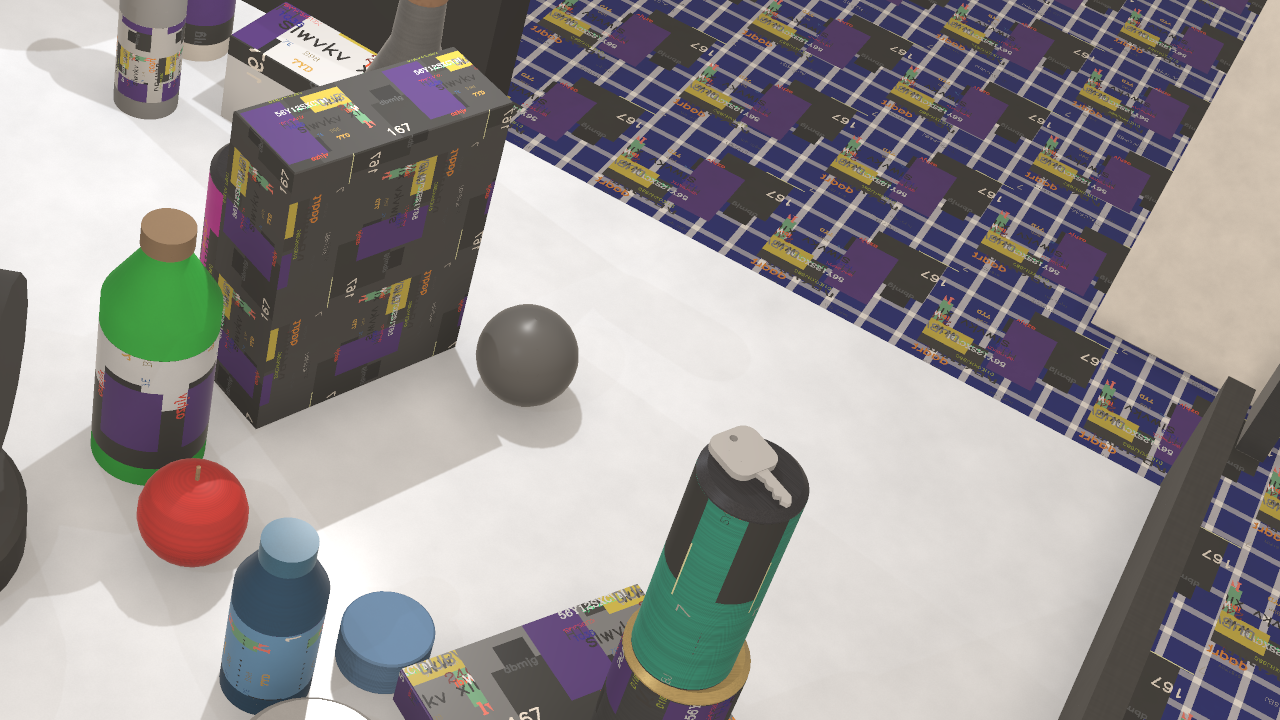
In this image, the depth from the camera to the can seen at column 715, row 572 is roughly 0.879 m.
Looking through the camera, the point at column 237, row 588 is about 1.004 m away.
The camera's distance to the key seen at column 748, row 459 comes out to 0.869 m.
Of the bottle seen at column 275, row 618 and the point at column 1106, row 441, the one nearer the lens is the bottle seen at column 275, row 618.
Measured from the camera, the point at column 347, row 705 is 1.033 m away.
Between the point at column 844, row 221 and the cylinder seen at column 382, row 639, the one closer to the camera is the cylinder seen at column 382, row 639.
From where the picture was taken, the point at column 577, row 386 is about 1.295 m away.
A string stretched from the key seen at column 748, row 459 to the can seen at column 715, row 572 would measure 0.055 m.
